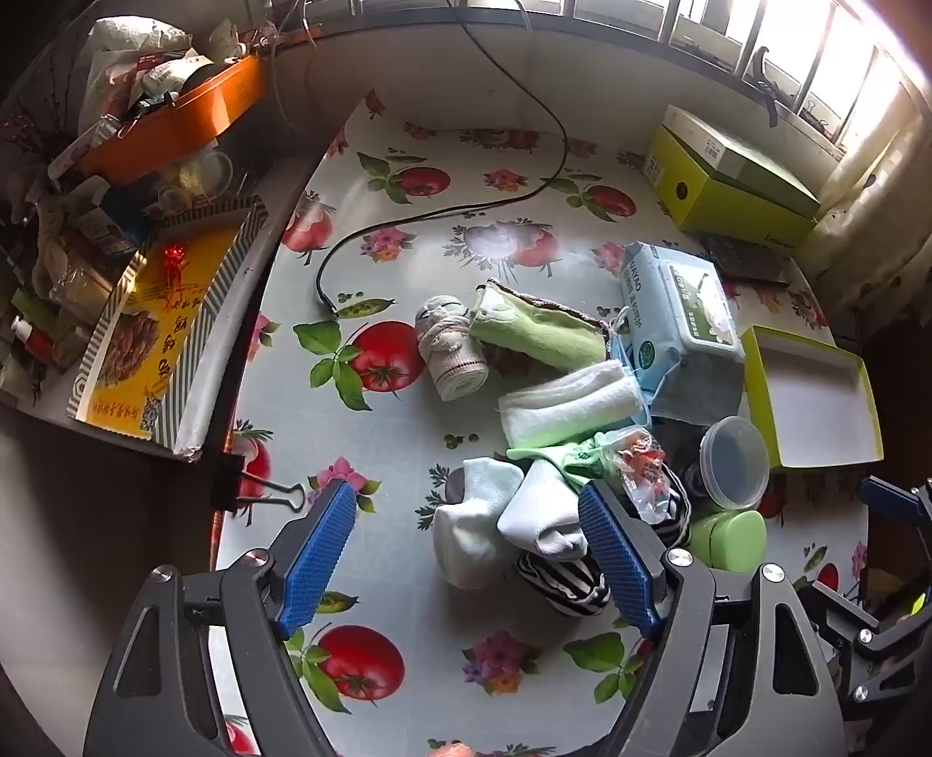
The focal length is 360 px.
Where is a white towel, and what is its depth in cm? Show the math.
Location: (600, 395)
Opposite edges: (561, 377), (579, 434)
Span in pixels = sqrt((579 - 561)^2 + (434 - 377)^2) = 60 px
True span: about 4.4 cm
Depth = focal length * true span / span in pixels = 360 * 4.4 / 60 = 26.4 cm
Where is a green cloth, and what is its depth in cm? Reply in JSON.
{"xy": [551, 335], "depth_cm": 26.1}
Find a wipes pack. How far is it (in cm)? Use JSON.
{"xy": [687, 356], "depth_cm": 23.6}
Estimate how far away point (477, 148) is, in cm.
43.5
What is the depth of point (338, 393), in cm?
28.6
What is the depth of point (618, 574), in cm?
7.8
